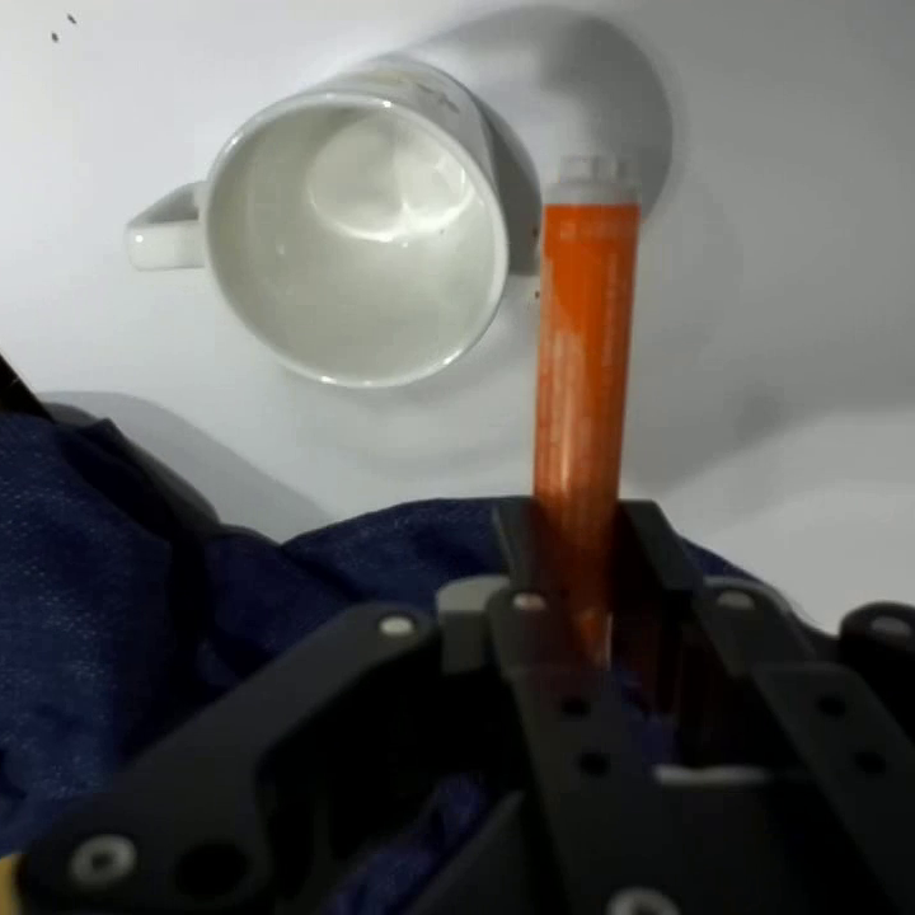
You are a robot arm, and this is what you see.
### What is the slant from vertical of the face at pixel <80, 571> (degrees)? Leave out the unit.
19

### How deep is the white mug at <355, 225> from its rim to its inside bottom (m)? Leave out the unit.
0.08

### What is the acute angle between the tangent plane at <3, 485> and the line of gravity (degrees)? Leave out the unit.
35

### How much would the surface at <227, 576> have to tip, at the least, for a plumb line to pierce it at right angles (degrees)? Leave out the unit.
40

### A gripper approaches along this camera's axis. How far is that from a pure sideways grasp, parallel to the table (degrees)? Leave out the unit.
55

